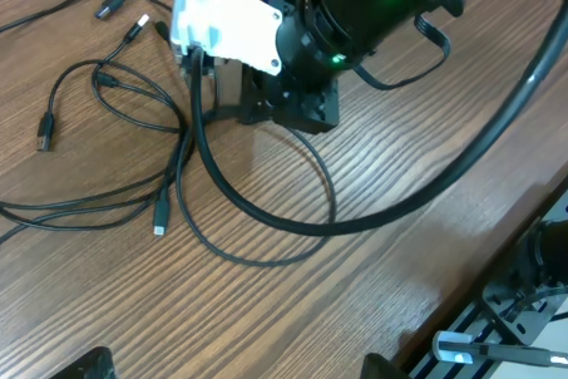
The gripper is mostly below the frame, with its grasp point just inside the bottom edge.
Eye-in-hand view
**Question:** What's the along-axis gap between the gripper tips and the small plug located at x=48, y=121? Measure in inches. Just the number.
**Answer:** 11.0

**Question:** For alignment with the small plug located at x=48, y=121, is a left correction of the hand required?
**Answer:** Yes.

